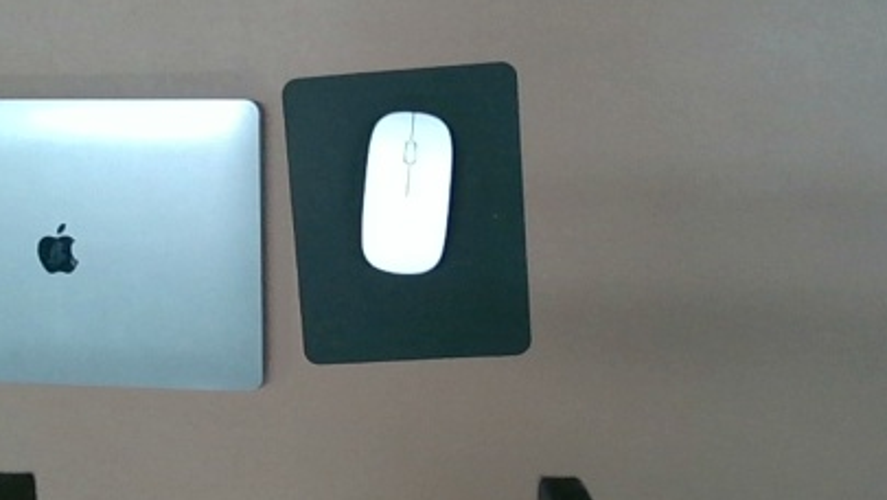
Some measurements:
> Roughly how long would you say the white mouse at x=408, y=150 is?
About 11.1 cm.
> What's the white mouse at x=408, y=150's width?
Maybe 5.8 cm.
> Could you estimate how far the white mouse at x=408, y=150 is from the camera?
It's 58.0 cm away.
